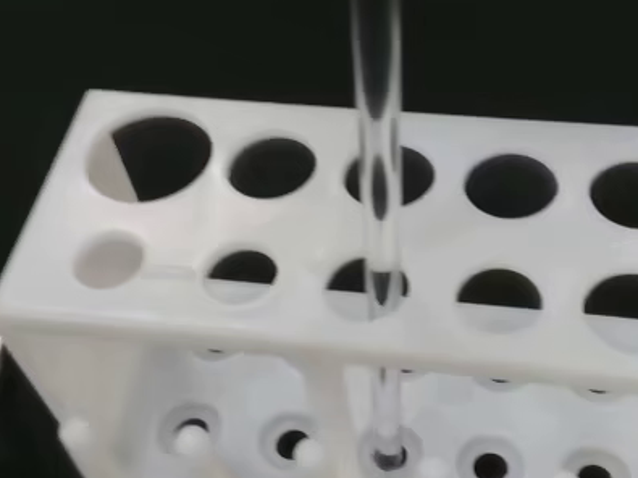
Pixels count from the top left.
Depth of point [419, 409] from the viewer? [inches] 11 in
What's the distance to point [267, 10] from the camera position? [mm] 412 mm
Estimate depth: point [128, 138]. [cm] 26 cm
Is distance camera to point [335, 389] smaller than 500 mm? yes
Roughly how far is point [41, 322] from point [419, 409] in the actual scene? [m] 0.11 m
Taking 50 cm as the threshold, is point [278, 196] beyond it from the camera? no
